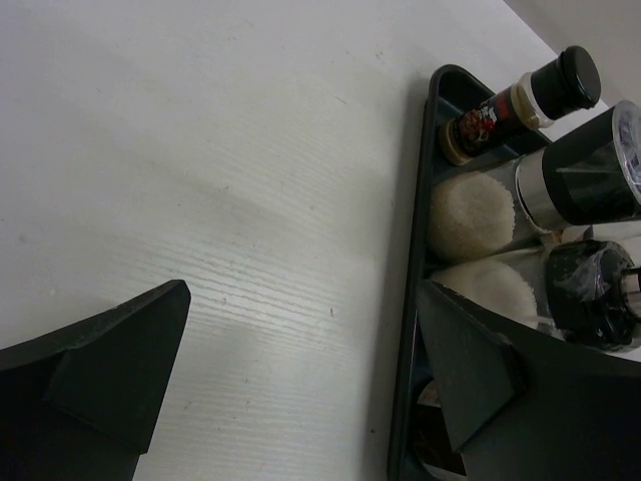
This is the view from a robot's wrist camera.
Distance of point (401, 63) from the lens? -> 0.323 metres.
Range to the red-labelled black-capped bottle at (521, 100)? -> 0.265 metres.
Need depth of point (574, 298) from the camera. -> 0.191 metres.
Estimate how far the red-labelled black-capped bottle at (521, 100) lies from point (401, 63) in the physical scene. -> 0.104 metres.
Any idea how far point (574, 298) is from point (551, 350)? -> 0.138 metres.
